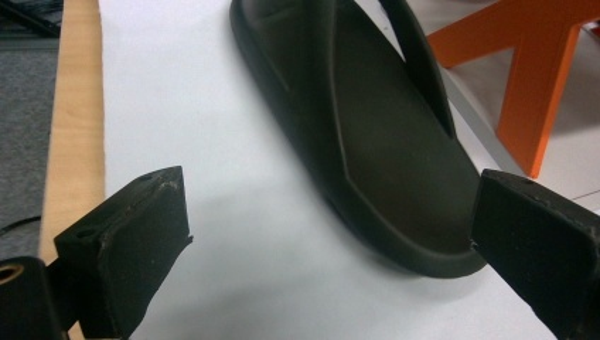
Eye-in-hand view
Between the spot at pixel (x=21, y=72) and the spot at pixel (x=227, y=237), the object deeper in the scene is the spot at pixel (x=21, y=72).
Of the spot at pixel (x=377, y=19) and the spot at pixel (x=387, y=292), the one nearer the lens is the spot at pixel (x=387, y=292).
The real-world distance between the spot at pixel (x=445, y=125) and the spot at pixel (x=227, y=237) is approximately 14.8 centimetres.
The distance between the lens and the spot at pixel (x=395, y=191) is 16.4 centimetres.
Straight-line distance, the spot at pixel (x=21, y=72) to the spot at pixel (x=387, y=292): 125.7 centimetres.
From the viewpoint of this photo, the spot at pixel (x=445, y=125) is 19.4 centimetres away.
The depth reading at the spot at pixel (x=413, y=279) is 16.5 centimetres.
